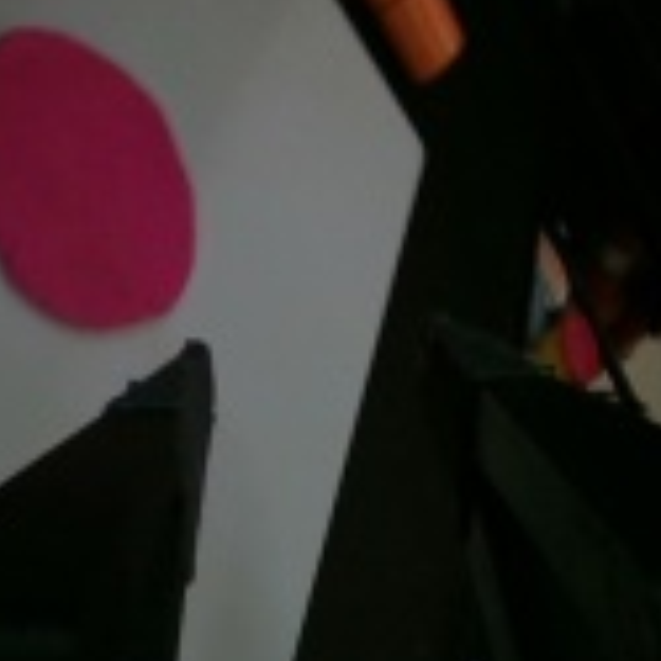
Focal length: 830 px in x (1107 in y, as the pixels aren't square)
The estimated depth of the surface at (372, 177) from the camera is 368 mm.
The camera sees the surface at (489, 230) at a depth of 440 mm.
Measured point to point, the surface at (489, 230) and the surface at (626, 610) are 372 mm apart.
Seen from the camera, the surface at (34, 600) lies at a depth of 77 mm.
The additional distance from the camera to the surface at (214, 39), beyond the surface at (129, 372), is 61 mm.
